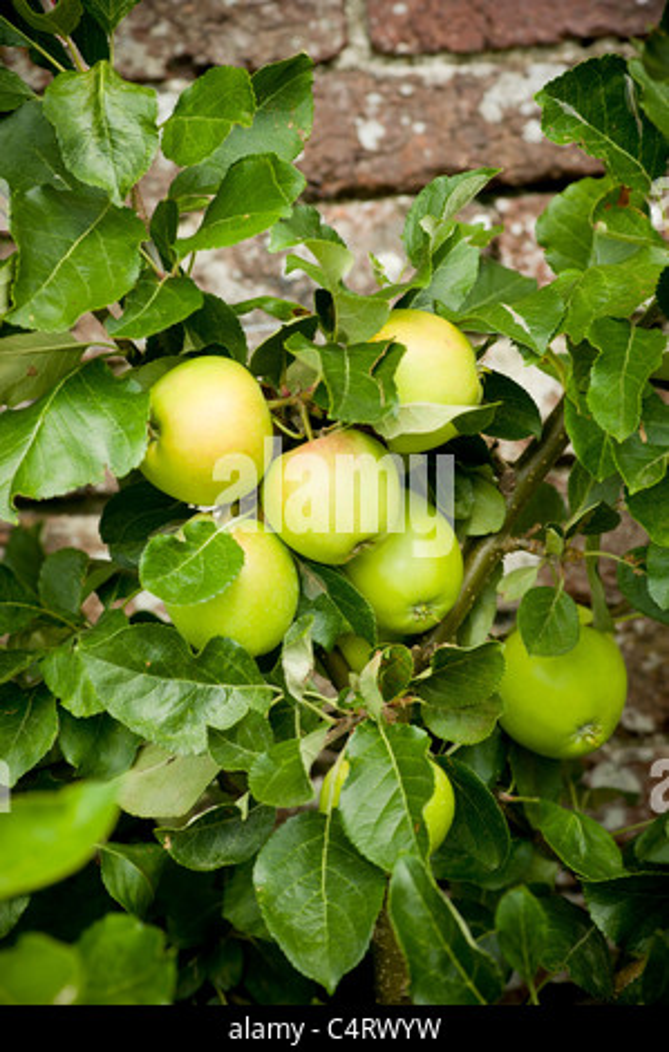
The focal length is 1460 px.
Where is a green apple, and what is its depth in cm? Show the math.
Pixel: (206, 433)
Opposite edges: (202, 504), (213, 357)
Size in the image = √((213 - 202)² + (504 - 357)²) = 147 px
Physical size ≈ 6.7 cm
Depth = focal length × physical size / size in the image = 1460 × 6.7 / 147 = 66.5 cm
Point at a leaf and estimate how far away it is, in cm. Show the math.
Pixel: (173, 686)
Opposite edges: (83, 665), (267, 703)
Size in the image = √((267 - 83)² + (703 - 665)²) = 188 px
Physical size ≈ 8.6 cm
Depth = focal length × physical size / size in the image = 1460 × 8.6 / 188 = 66.8 cm
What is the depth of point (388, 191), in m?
0.992
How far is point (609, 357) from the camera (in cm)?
65.3
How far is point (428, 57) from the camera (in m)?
0.979
